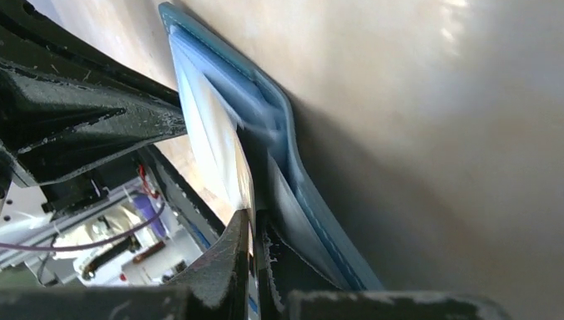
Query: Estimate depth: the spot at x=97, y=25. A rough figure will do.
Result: It's roughly 33 cm from the lens.
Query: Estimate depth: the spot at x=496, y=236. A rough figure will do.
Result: It's roughly 7 cm from the lens.
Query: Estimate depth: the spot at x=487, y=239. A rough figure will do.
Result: It's roughly 7 cm from the lens.
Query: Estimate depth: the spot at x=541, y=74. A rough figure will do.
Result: It's roughly 5 cm from the lens.
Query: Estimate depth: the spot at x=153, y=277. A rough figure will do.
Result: It's roughly 100 cm from the lens.
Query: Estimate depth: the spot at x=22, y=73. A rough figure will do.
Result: It's roughly 13 cm from the lens.
